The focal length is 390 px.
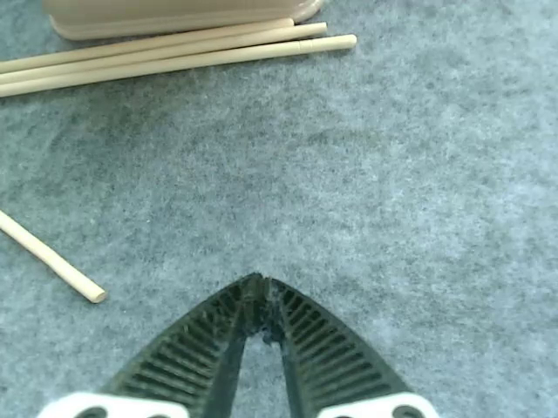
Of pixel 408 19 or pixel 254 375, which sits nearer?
pixel 254 375

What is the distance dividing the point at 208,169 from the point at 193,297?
0.05 meters

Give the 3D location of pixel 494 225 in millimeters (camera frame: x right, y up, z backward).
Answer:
(77, -6, -147)

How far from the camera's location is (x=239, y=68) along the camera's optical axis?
18.4 centimetres

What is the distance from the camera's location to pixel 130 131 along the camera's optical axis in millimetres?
181

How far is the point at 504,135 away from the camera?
0.16 metres

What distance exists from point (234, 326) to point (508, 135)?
0.13 meters

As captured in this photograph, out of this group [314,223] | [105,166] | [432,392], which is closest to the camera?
[432,392]

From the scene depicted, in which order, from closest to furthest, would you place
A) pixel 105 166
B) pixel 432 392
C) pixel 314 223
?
pixel 432 392 < pixel 314 223 < pixel 105 166

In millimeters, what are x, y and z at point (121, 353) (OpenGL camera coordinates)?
(-63, -54, -149)

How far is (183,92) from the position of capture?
0.18 m

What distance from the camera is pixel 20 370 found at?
151 millimetres

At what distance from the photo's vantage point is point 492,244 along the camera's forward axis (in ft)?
0.48

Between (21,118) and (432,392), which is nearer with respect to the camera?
(432,392)

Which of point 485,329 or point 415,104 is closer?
point 485,329

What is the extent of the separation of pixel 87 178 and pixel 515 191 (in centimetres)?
17.8

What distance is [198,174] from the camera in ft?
0.56

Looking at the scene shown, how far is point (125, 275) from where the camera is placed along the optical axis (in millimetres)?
159

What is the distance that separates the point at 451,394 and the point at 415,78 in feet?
0.41

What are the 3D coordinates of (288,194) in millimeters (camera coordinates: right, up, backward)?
(0, 6, -162)

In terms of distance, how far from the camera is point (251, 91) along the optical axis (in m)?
0.18

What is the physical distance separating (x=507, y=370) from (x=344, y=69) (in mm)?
134
